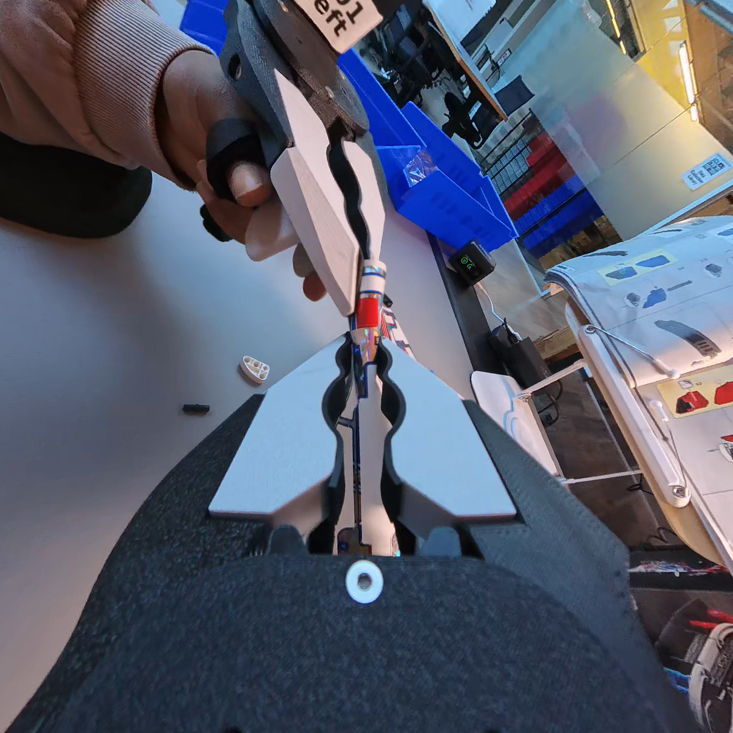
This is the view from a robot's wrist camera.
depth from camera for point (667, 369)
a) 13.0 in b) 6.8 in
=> a
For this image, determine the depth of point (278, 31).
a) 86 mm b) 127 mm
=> b
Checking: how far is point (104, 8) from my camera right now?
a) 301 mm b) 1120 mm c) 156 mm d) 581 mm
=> c
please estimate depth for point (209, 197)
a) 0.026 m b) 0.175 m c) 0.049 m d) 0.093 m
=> b
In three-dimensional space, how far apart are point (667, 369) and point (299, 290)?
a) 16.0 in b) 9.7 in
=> a
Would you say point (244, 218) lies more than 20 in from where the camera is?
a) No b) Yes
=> a
